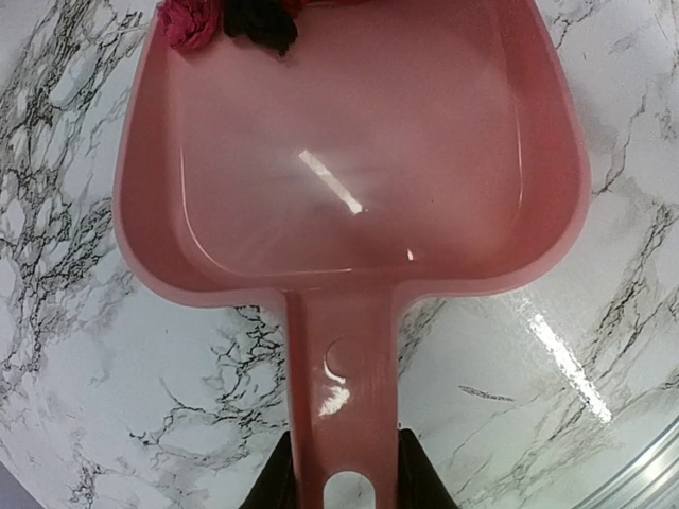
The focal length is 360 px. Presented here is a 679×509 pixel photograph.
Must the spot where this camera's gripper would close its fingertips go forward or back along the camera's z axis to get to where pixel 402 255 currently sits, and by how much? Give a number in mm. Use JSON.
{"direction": "forward", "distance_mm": 23}

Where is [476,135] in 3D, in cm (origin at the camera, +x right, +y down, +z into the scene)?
(4.5, -4.4, 11.3)

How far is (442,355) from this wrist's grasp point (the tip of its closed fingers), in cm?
6.2

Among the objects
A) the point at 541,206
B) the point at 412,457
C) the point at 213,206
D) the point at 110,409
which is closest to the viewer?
the point at 412,457

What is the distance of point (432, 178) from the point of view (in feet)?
0.38

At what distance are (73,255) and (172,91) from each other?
9.9 cm

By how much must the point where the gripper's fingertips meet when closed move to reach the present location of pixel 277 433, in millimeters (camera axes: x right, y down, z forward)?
(-34, 28, 62)

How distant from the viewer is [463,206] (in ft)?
0.38

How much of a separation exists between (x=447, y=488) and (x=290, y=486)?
0.12 metres

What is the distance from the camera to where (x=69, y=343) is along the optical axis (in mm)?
159

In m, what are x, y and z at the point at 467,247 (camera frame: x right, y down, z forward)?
(0.040, -0.005, 0.114)

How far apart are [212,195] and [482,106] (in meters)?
0.10

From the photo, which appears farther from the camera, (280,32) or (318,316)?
(280,32)

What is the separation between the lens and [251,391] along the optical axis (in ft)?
0.50

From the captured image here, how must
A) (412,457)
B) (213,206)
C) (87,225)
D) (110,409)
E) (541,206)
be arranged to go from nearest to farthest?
1. (412,457)
2. (541,206)
3. (213,206)
4. (87,225)
5. (110,409)

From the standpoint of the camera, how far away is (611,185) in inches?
4.66

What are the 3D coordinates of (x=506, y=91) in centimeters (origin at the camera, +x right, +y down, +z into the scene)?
(5.9, -6.2, 11.2)

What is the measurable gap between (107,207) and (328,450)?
5.59 inches

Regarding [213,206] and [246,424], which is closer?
[213,206]

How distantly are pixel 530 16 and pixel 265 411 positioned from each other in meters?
0.20

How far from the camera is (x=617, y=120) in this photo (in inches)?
4.43

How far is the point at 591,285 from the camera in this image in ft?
0.42

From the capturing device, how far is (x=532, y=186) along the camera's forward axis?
4.20 inches

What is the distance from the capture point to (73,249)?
14.6 cm

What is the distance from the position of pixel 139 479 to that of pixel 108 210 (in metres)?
0.17

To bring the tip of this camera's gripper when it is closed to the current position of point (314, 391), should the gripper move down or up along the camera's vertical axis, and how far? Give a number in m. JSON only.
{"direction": "up", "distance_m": 0.023}

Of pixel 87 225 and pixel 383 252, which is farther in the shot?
pixel 87 225
